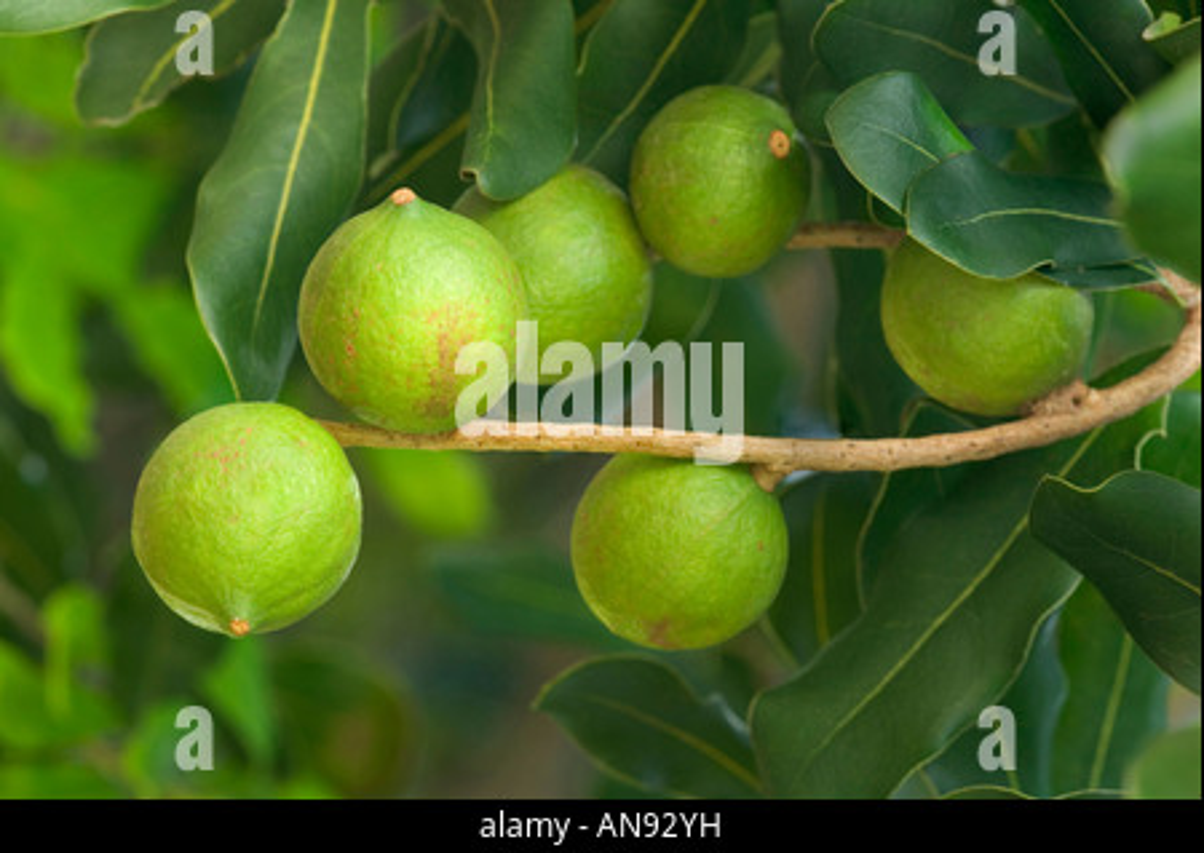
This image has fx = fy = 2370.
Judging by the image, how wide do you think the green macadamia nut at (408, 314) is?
roughly 3.0 centimetres
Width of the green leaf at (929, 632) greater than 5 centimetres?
No.
